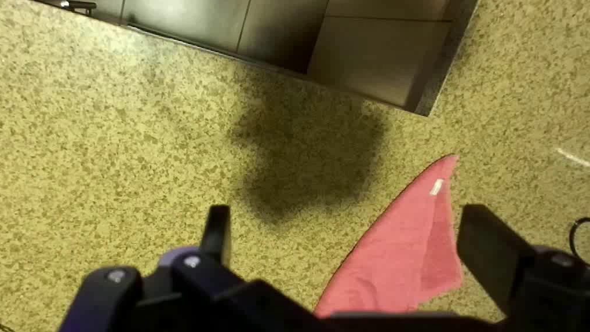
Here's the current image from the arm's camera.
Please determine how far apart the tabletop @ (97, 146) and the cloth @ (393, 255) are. 43.8 centimetres
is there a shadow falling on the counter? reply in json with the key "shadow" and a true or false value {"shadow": true}
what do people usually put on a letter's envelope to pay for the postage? a stamp
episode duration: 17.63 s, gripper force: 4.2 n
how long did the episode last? 17.63 s
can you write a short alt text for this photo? a robot gripper hovers over a speckled countertop with a folded pink cloth on it.
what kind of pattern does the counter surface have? speckled, like granite
